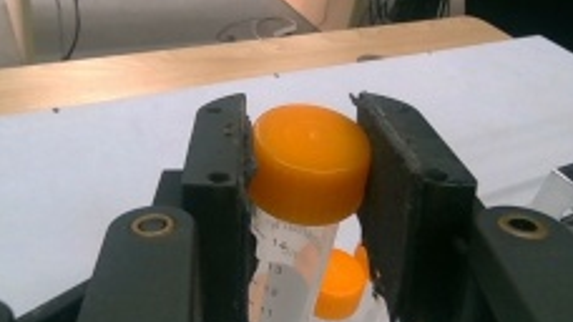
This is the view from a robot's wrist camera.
[request] Let me know whether the orange cap at [310, 144] exceeds 4 cm in width. (yes/no)
[reply] No.
[request] Looking at this photo, what's the depth of the orange cap at [310, 144]? Report lengths in centimeters. Just the number.
[reply] 10.1
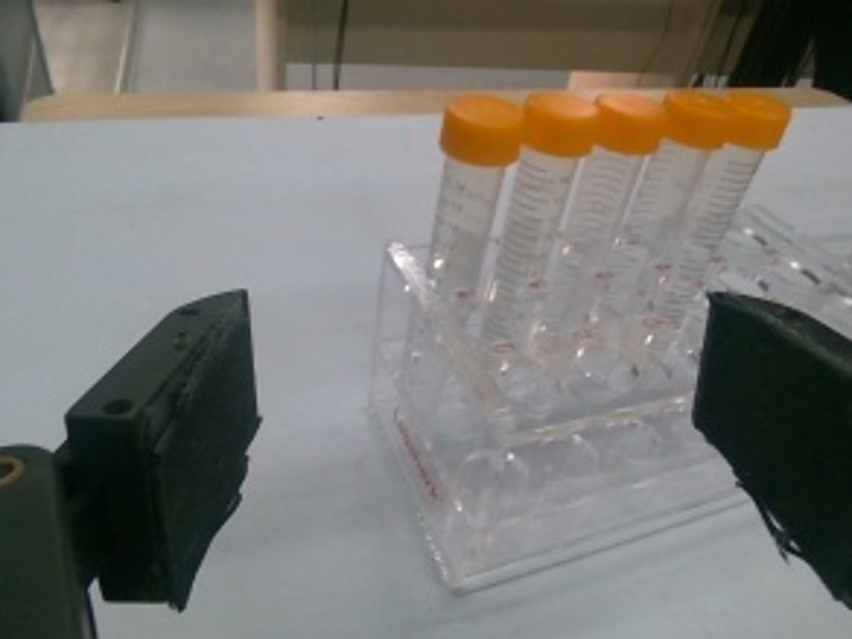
[request] Looking at this photo, what's the depth of the orange cap at [482, 124]? Report lengths in centimeters. Just the number.
[reply] 15.4
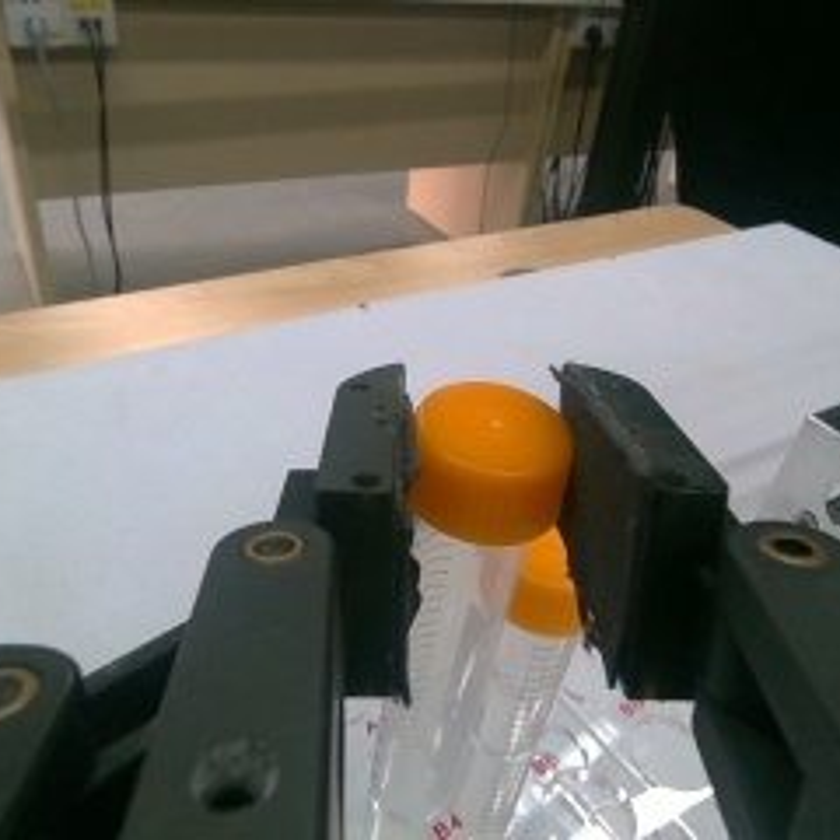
[request] Looking at this photo, what's the depth of the orange cap at [491, 432]? Report lengths in centimeters. Just the number.
[reply] 10.2
